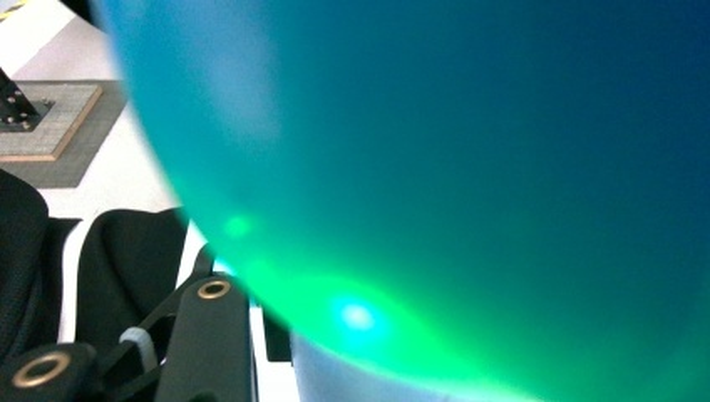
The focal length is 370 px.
**Question:** Distance of pixel (34, 71) from the lens?
**Answer:** About 158.7 centimeters

**Question:** I want to know how far pixel (22, 37) is from the camera.
**Answer:** About 177.6 centimeters

**Question:** Is the separation between pixel (277, 340) and the camera under 5.2 centimeters?
**Answer:** No

**Question:** What depth does the camera see pixel (96, 270) at?
**Answer:** About 29.3 centimeters

